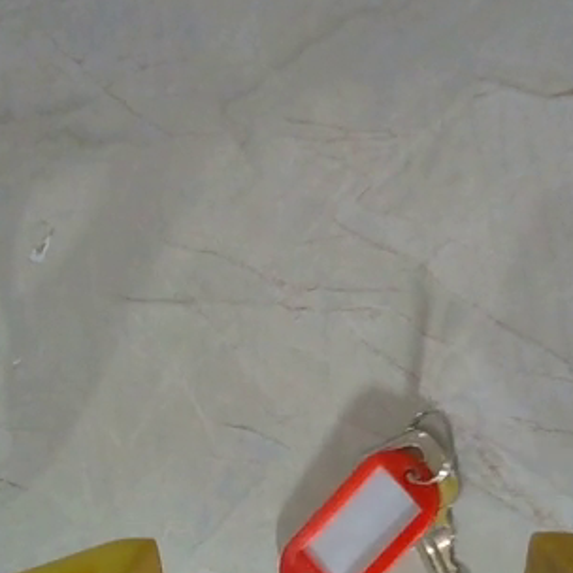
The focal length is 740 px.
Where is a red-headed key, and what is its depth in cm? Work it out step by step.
Pixel: (385, 504)
Opposite edges: (328, 502), (391, 564)
Apparent size = √((391 − 328)² + (564 − 502)²) = 88 px
True size ≈ 2.1 cm
Distance = focal length × true size / apparent size = 740 × 2.1 / 88 = 17.7 cm
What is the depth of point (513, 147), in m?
0.184
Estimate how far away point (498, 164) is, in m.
0.185
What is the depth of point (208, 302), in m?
0.206
